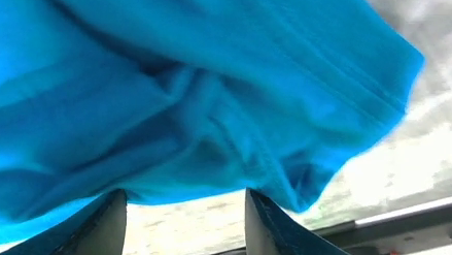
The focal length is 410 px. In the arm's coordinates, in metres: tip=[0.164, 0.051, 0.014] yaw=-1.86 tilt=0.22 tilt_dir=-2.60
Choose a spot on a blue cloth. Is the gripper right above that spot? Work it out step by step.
Blue cloth: pixel (63, 52)
Where the gripper would land: (184, 195)
Error right in the picture ≈ -0.023 m
Error up in the picture ≈ 0.070 m
Picture right, in the arm's axes = (cos(yaw), sin(yaw)) = (cos(-1.86), sin(-1.86)) = (-0.285, -0.958)
Picture up, in the arm's axes = (-sin(yaw), cos(yaw)) = (0.958, -0.285)
Move = error right · picture right + error up · picture up = -0.023 · (-0.285, -0.958) + 0.070 · (0.958, -0.285) = (0.074, 0.002) m
Goal = tip + move = (0.164, 0.051) + (0.074, 0.002) = (0.238, 0.053) m
Length of the move = √(0.074² + 0.002²) = 0.074 m
Lined up (within 0.02 m)? 0.074 ≥ 0.02, so no
